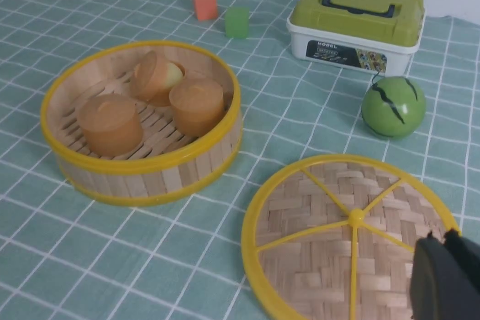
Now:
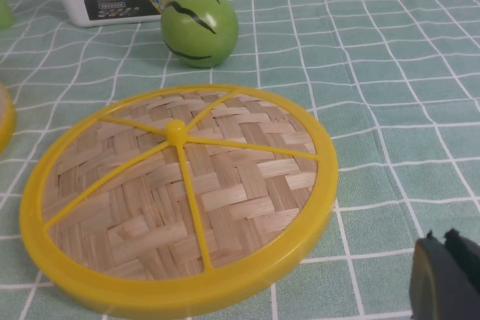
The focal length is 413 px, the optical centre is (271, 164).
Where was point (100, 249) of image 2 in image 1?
[289, 285]
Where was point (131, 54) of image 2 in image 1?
[329, 102]
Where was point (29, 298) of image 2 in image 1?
[236, 293]
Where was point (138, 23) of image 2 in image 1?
[340, 68]
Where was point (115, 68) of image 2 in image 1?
[316, 115]
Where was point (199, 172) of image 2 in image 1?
[363, 255]
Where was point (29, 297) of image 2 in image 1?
[236, 293]
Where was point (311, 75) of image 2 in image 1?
[469, 177]
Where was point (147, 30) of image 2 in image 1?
[346, 79]
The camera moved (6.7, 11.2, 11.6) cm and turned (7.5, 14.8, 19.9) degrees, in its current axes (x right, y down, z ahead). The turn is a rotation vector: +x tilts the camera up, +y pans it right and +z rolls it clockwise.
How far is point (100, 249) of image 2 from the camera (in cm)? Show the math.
In image 1: (289, 285)
Lens distortion: small
Corrected for the turn = (289, 285) rotated by (-7.5, -14.8, -19.9) degrees = (234, 352)
Disparity in x = 234 - 100 = 134 px
Pixels from centre = 234 - 271 = -37 px
Depth = (focal length * move right - pixels from centre * move ahead) / disparity = (413 * 6.7 - (-37) * 11.6) / 134 = (2767.1 - (-429.2)) / 134 = 3196.3 / 134 = 23.9 cm
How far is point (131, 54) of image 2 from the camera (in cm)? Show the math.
In image 1: (329, 102)
Lens distortion: small
Corrected for the turn = (329, 102) rotated by (-7.5, -14.8, -19.9) degrees = (209, 158)
Disparity in y = 158 - 54 = 104 px
Pixels from centre = 158 - 164 = -6 px
Depth = (focal length * move down - pixels from centre * move ahead) / disparity = (413 * 11.2 - (-6) * 11.6) / 104 = (4625.6 - (-69.6)) / 104 = 4695.2 / 104 = 45.1 cm
